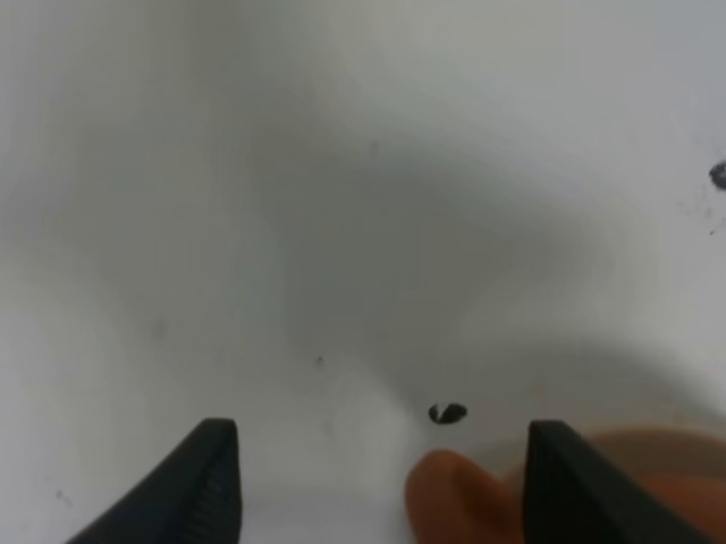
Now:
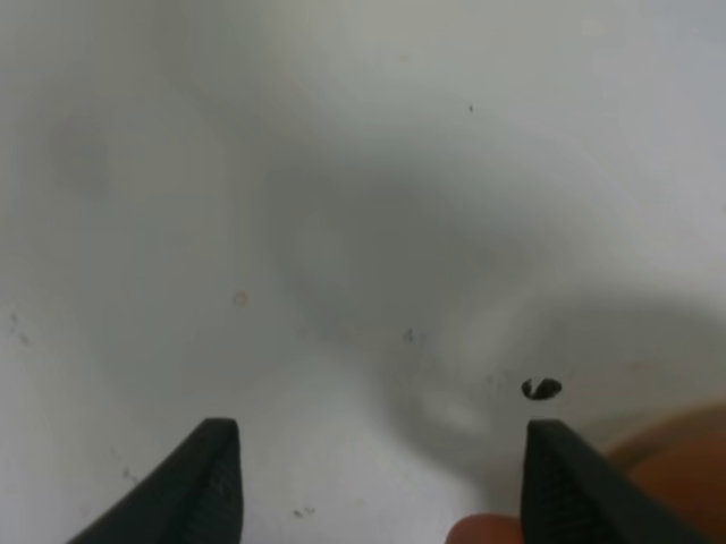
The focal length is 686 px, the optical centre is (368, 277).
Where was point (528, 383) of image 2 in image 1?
[434, 408]
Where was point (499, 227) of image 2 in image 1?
[407, 258]
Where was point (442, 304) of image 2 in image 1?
[353, 331]
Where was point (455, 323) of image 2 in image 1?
[364, 350]
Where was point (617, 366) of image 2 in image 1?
[520, 391]
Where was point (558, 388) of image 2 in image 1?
[463, 412]
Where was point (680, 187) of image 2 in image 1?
[582, 218]
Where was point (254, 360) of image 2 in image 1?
[176, 385]
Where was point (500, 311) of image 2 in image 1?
[408, 338]
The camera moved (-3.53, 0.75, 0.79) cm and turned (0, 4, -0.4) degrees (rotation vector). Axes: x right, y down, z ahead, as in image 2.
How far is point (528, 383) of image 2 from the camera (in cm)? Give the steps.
Match in image 1: (434, 408)
Lens distortion: small
With the camera's turn undone = (434, 408) rotated by (0, -4, 0.4) degrees = (385, 408)
Disparity in x = 385 - 528 = -143 px
Pixels from centre = 385 - 368 = 17 px
Depth = (focal length · move right - pixels from centre · move ahead) / disparity = (686 · (-3.53) - 17 · 0.79) / (-143) = (-2421.58 - 13.43) / (-143) = -2435.01 / (-143) = 17.0 cm
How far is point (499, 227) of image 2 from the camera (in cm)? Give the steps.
Match in image 1: (407, 258)
Lens distortion: small
With the camera's turn undone = (407, 258) rotated by (0, -4, 0.4) degrees = (359, 258)
Disparity in x = 359 - 499 = -140 px
Pixels from centre = 359 - 368 = -9 px
Depth = (focal length · move right - pixels from centre · move ahead) / disparity = (686 · (-3.53) - (-9) · 0.79) / (-140) = (-2421.58 - (-7.11)) / (-140) = -2414.47 / (-140) = 17.2 cm
